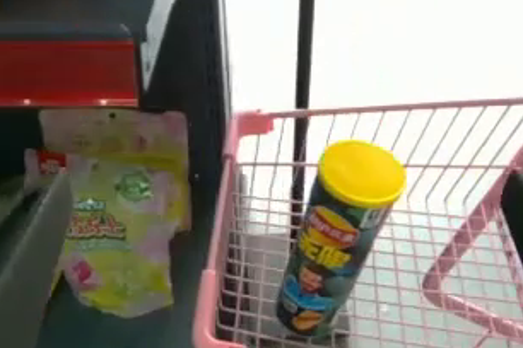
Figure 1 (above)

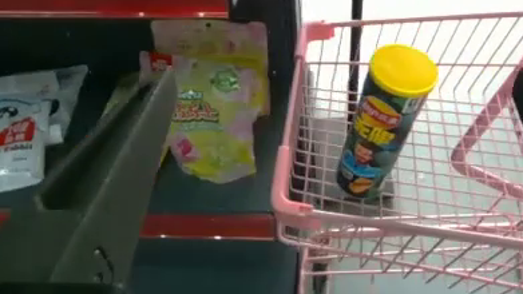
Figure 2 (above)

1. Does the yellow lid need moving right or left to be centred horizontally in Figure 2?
left
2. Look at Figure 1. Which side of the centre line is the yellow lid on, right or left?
right
